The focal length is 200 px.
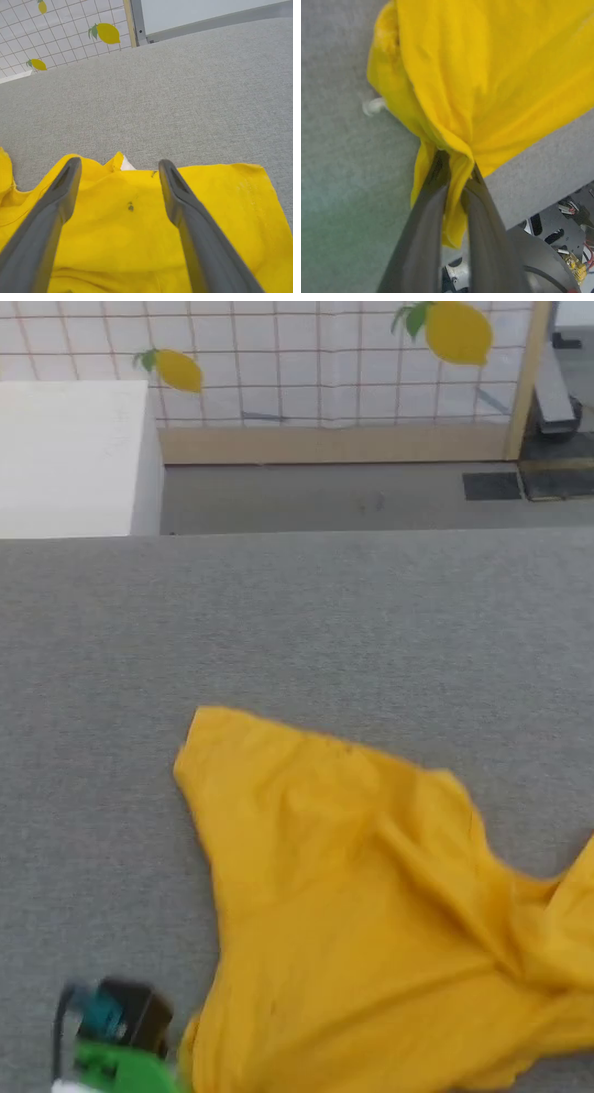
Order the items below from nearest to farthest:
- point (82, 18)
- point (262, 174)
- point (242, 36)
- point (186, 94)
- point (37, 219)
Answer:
point (37, 219)
point (262, 174)
point (186, 94)
point (242, 36)
point (82, 18)

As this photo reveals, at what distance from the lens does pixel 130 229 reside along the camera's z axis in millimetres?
158

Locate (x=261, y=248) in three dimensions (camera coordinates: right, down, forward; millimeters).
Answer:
(80, 71, 153)

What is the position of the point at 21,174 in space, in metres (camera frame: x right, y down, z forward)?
(-0.142, 0.032, 0.209)

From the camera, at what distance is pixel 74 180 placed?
0.091 m

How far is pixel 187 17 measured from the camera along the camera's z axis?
959 millimetres

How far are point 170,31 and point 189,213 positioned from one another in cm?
108.8

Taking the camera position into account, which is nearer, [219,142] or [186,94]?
[219,142]

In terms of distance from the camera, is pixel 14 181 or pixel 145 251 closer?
pixel 145 251

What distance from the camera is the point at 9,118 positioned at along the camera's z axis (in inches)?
10.80

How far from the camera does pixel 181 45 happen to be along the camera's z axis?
1.137 ft

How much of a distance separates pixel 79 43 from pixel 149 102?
0.702 meters

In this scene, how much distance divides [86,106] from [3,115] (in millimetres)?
142

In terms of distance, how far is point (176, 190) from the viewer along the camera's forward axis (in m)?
0.091

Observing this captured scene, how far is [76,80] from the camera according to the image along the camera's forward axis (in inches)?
12.55

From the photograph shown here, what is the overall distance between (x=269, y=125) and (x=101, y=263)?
0.199m

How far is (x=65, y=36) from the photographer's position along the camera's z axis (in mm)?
751

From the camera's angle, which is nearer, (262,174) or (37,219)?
(37,219)

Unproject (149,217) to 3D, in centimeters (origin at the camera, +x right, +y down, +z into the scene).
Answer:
(0.3, 5.6, 16.0)

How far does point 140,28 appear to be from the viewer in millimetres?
930

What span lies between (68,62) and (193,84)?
2.468 feet

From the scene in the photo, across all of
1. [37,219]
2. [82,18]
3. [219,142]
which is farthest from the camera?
[82,18]

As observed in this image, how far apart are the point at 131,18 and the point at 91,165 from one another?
751 millimetres
